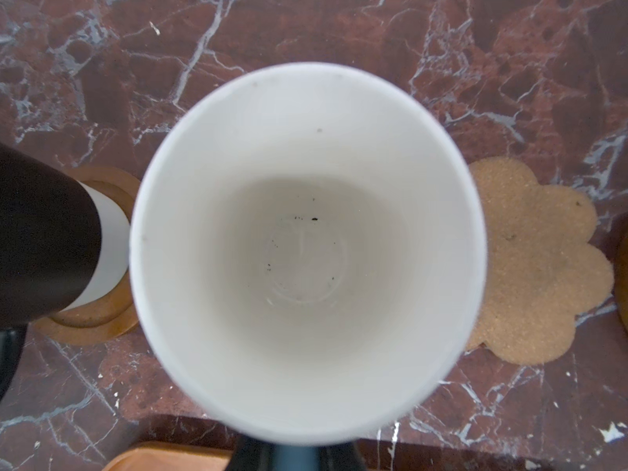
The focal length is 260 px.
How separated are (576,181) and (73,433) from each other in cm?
36.0

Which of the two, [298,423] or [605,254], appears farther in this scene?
[605,254]

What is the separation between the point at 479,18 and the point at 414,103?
19.0 cm

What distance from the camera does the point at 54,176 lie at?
11.6 centimetres

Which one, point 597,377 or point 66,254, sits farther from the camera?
point 597,377

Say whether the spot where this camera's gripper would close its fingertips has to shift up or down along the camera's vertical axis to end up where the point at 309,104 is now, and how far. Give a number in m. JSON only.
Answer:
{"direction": "up", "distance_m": 0.085}

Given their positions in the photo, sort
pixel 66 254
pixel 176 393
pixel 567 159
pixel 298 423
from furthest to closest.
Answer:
pixel 567 159
pixel 176 393
pixel 66 254
pixel 298 423

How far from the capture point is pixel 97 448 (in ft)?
0.523

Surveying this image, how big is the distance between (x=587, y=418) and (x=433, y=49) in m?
0.236

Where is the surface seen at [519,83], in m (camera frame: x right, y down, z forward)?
(0.135, -0.095, 0.190)

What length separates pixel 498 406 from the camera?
6.73 inches

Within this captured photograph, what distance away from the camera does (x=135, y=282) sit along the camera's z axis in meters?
0.059

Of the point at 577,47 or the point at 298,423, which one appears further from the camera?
the point at 577,47

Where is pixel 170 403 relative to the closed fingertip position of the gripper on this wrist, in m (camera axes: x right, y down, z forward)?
(-0.083, 0.050, 0.070)

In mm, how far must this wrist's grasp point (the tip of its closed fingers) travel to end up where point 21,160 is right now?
138

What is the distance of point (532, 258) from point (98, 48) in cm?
32.5

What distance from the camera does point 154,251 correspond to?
64mm

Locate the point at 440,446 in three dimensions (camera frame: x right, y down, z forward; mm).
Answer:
(76, 120, 167)

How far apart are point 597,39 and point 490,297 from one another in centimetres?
17.7

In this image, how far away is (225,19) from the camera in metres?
0.189

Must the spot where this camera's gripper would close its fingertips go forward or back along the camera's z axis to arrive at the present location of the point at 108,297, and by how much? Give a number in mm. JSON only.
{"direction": "forward", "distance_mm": 66}

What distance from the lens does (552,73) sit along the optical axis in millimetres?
191

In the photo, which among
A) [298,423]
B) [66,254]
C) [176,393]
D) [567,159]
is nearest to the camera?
[298,423]

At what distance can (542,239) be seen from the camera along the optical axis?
0.175 meters

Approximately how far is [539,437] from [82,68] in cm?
38.1

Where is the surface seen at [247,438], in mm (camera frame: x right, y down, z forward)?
(-16, 47, 64)

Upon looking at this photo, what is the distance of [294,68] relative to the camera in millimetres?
66
